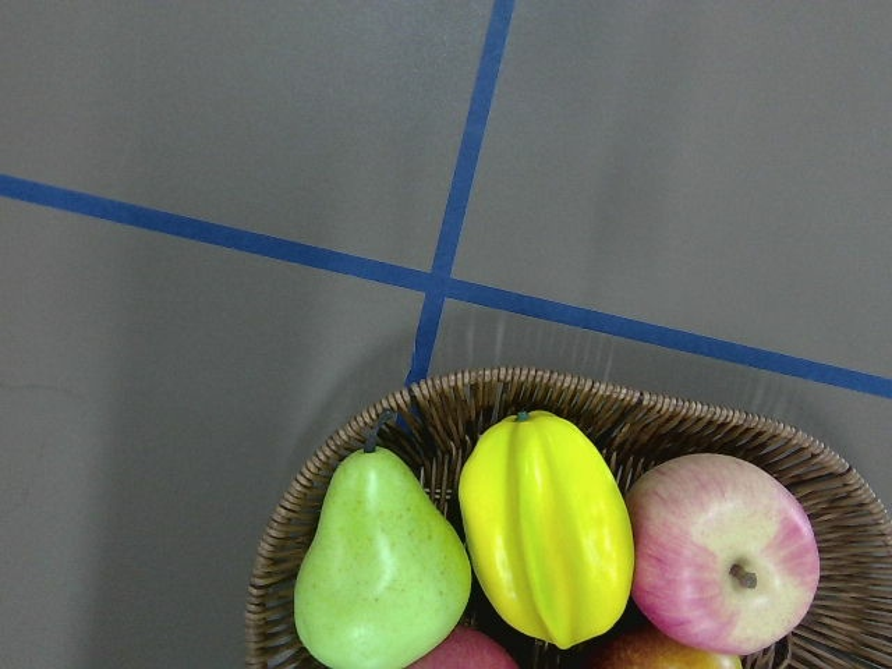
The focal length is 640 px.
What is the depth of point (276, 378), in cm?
31.8
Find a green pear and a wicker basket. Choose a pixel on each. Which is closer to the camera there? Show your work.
Green pear: at (382, 588), depth ≈ 25.3 cm
Wicker basket: at (639, 428), depth ≈ 30.5 cm
Depths: 25.3 < 30.5
Closer: green pear
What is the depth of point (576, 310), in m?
0.327
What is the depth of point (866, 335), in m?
0.339
